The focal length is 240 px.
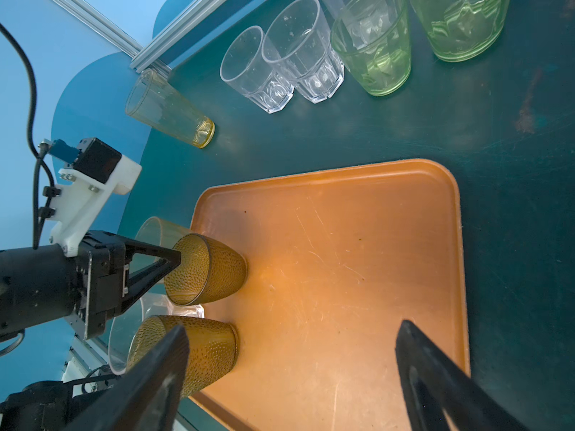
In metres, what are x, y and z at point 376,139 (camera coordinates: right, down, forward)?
(0.101, -0.082, 0.272)

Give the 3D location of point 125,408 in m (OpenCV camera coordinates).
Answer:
(-0.041, 0.045, 0.064)

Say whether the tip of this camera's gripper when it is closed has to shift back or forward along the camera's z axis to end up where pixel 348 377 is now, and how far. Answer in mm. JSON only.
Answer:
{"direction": "forward", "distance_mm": 128}

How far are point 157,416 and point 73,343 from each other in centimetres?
74.3

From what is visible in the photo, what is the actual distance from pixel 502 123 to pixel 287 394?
1.011 ft

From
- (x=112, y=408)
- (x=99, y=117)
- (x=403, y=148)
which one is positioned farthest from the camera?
(x=99, y=117)

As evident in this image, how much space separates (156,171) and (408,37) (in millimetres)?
590

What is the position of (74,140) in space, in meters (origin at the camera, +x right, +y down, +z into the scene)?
(-0.536, -0.179, 0.596)

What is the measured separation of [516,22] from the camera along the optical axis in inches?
8.55

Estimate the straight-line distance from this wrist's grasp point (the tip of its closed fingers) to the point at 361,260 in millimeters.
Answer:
164

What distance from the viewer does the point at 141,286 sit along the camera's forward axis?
232 mm

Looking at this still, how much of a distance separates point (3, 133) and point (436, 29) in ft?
2.661

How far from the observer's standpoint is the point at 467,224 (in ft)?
0.668

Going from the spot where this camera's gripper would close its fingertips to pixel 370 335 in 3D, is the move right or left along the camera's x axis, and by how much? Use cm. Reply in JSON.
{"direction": "right", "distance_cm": 7.5}

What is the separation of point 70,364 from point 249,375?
569 mm

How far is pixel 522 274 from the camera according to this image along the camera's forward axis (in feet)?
0.584

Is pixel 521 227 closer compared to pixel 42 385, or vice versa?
pixel 521 227

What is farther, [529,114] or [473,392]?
[529,114]

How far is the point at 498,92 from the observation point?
212mm

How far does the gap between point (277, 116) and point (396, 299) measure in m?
0.297

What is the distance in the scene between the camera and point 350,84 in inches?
12.39

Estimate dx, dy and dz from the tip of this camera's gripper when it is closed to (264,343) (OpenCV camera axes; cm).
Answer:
(-2.4, 9.1, 18.8)

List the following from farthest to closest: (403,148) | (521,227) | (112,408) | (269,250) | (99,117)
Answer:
(99,117), (269,250), (403,148), (521,227), (112,408)

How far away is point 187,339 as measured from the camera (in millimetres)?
101

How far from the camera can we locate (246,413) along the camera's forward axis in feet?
0.910

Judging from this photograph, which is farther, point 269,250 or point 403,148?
point 269,250

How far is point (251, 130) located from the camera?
417 mm
